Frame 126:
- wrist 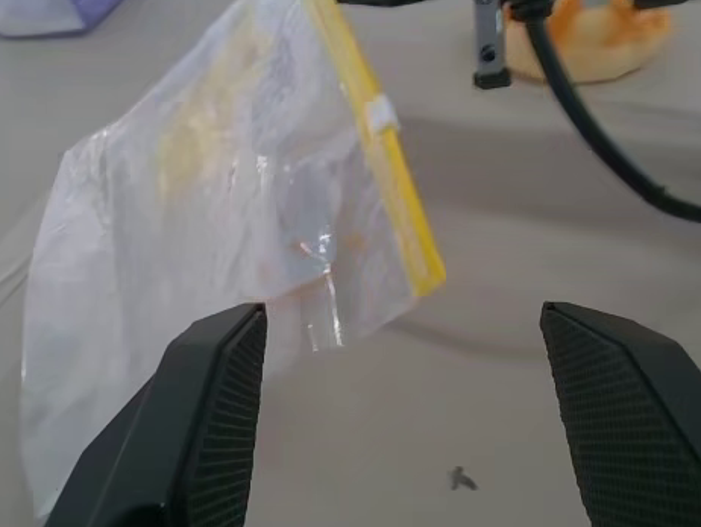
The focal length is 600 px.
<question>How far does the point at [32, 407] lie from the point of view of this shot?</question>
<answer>21.6 cm</answer>
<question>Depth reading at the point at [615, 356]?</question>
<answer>7.8 cm</answer>
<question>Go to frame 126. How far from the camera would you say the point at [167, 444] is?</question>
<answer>6.3 cm</answer>
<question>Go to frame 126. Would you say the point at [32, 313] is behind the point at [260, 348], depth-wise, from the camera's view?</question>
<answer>yep</answer>
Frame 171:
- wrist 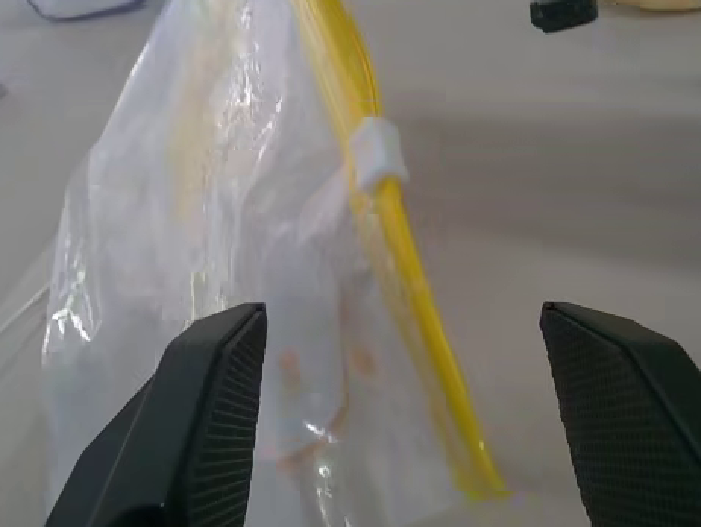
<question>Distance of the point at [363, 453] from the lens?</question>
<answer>16.0 cm</answer>
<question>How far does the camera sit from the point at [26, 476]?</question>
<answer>19.5 cm</answer>
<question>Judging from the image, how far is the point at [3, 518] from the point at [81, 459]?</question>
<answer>15.8 cm</answer>
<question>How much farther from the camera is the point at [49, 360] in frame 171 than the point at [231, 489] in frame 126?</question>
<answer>15.1 cm</answer>
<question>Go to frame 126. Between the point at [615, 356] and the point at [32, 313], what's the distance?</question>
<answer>22.8 cm</answer>
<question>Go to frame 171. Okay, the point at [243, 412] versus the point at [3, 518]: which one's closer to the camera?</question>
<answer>the point at [243, 412]</answer>
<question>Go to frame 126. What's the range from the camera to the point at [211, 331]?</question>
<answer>8.3 cm</answer>
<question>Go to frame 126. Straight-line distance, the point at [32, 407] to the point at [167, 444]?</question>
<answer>18.4 cm</answer>
